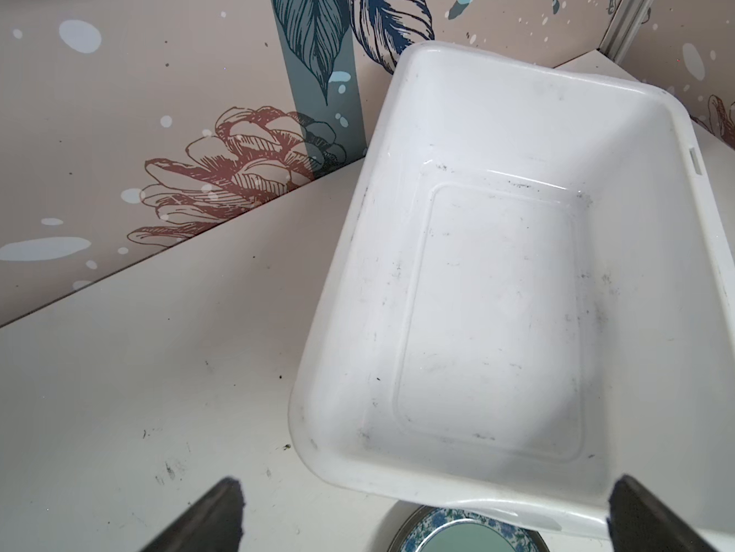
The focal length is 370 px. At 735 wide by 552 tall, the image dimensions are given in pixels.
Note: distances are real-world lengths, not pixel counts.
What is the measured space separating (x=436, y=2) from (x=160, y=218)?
1.329ft

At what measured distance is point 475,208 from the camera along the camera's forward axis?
0.478 metres

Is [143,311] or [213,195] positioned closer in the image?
[143,311]

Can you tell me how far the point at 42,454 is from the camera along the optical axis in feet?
1.208

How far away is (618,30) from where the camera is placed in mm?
658

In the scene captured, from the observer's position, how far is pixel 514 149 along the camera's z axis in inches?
18.60

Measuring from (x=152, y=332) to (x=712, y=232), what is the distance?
533mm

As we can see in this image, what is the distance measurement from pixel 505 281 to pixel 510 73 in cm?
22.3

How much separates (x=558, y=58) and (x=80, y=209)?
748mm

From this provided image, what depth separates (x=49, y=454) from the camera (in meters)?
0.368

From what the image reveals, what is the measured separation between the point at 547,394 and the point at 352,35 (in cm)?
42.6

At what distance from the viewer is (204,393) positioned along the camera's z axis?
1.264ft

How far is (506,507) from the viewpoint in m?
0.202

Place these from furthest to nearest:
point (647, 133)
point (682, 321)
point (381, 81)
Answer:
point (381, 81), point (647, 133), point (682, 321)

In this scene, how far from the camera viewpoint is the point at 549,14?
1.855 ft

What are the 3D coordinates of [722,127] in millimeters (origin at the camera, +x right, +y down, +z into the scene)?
(641, -252, 585)

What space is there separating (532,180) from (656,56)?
435mm

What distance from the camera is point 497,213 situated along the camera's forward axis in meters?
0.474

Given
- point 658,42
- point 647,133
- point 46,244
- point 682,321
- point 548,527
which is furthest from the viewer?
point 658,42

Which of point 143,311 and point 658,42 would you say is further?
point 658,42

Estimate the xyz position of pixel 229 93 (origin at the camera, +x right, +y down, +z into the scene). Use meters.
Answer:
(-0.136, -0.173, 0.407)

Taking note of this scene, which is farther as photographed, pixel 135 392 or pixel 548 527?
pixel 135 392

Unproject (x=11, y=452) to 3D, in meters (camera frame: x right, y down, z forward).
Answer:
(-0.300, 0.142, 0.370)
